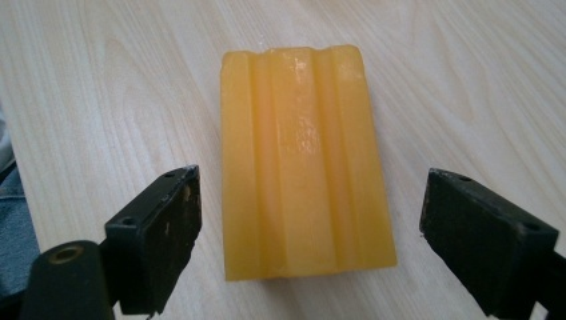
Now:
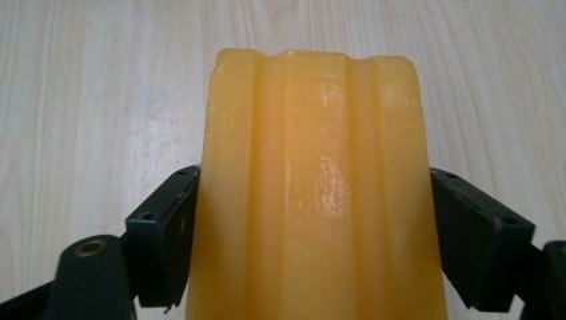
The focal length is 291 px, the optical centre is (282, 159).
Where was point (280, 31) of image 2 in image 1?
out of view
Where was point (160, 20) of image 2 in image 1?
out of view
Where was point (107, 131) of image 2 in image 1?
out of view
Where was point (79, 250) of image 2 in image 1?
on the gripper
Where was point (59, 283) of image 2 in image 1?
on the gripper
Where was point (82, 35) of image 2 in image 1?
out of view
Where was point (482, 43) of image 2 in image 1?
out of view
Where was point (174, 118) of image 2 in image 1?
out of view
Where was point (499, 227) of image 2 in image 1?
on the gripper
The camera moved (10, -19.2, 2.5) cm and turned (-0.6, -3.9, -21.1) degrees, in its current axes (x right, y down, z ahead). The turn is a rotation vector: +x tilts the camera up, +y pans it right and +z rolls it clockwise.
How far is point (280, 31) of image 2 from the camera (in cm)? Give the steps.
Match in image 1: out of view, so can't triangulate
Depth by eye ≈ 20.9 cm
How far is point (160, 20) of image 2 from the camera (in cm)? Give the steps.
Match in image 1: out of view, so can't triangulate
Depth by eye ≈ 20.9 cm
